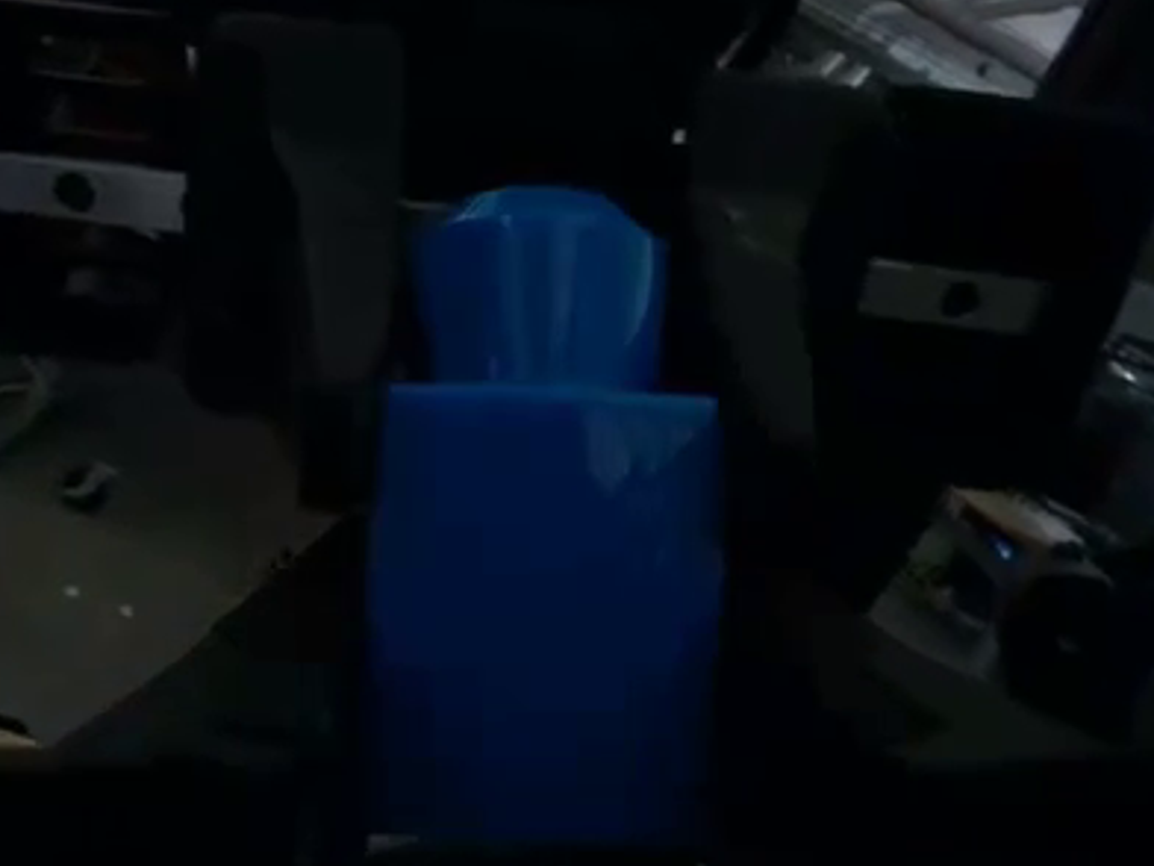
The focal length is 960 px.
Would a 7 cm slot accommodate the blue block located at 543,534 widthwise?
yes
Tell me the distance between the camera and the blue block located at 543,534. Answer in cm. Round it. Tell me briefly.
8 cm, roughly.
